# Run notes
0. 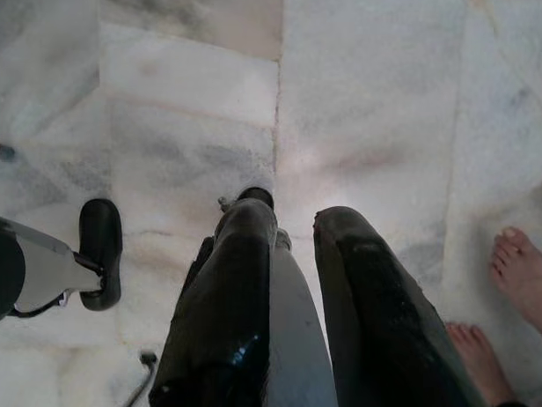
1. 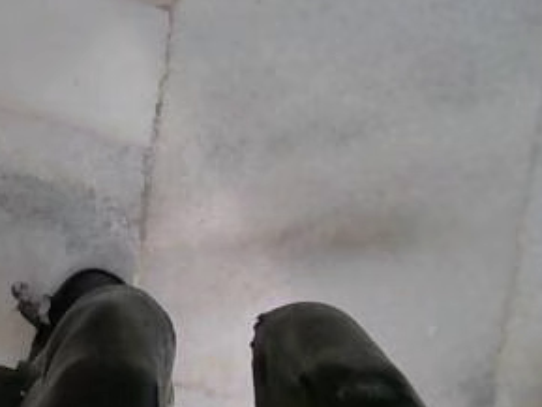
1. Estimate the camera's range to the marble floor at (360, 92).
0.679 m
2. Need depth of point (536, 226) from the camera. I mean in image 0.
0.676 m
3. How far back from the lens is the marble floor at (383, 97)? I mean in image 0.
0.637 m
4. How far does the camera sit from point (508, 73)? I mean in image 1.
0.709 m
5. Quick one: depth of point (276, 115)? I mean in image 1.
0.662 m
